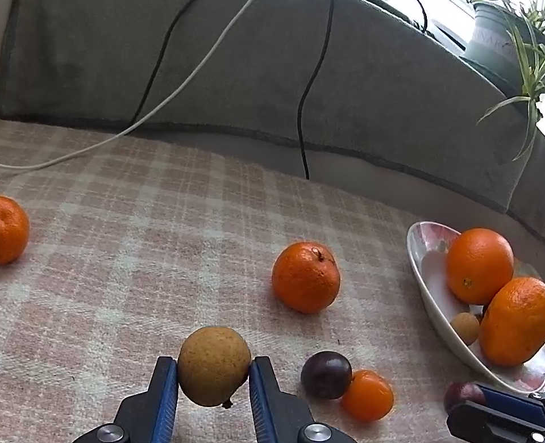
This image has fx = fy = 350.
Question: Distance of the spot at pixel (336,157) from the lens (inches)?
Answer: 15.2

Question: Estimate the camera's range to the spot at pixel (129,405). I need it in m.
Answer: 0.080

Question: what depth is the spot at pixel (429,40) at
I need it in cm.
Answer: 31.8

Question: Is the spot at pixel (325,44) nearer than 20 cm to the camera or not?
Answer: No

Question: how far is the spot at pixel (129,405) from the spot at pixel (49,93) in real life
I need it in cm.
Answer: 33.2

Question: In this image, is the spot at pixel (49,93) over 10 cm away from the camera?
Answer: Yes

